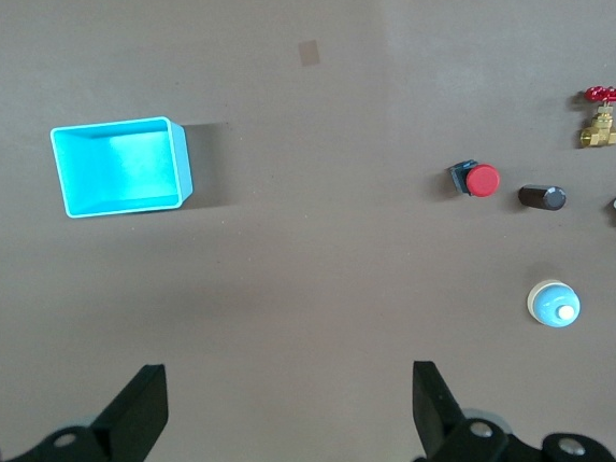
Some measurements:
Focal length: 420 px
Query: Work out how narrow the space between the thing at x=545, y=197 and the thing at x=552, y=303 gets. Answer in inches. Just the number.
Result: 4.4
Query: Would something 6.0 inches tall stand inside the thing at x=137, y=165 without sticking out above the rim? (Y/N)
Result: N.
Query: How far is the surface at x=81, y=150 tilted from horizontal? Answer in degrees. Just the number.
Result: 82
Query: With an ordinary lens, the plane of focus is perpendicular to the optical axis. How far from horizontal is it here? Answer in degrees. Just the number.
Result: 12
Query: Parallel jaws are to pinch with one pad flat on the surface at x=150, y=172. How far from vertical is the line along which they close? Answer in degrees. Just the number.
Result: 0
